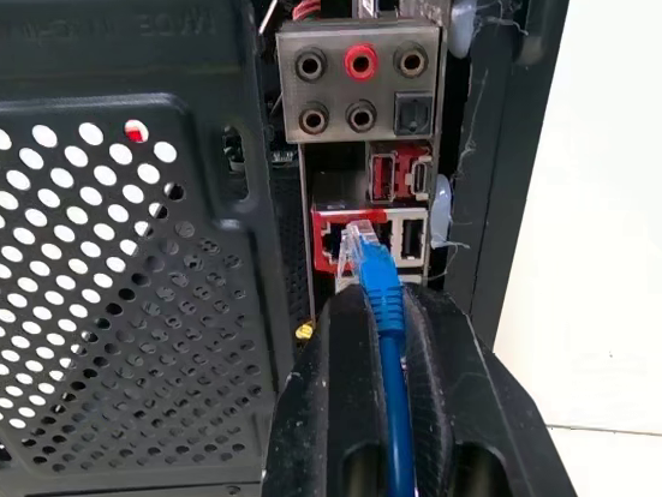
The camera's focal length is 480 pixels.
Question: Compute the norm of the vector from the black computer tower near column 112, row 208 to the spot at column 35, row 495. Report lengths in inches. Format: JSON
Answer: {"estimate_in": 5.6}

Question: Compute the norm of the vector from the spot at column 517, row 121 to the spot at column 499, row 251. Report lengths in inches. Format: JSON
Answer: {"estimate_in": 1.5}

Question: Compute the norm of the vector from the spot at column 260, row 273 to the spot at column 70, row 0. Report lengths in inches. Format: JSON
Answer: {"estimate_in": 3.0}

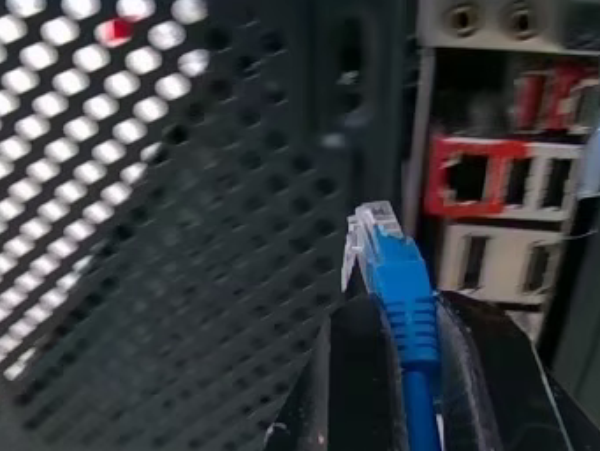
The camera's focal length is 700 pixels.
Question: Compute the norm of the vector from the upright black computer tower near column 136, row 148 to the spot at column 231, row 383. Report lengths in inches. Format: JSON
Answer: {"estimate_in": 2.9}

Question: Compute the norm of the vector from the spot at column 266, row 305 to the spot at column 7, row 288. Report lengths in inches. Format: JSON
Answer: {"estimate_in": 2.6}

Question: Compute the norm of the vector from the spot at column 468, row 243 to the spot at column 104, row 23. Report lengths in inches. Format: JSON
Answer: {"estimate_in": 3.7}

